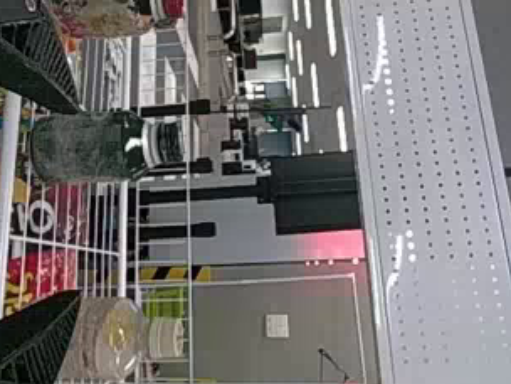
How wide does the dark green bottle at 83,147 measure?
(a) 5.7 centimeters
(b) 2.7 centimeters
a
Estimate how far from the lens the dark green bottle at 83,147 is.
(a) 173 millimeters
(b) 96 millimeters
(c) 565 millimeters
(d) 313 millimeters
d
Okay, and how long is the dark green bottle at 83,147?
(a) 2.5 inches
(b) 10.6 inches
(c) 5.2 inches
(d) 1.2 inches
c
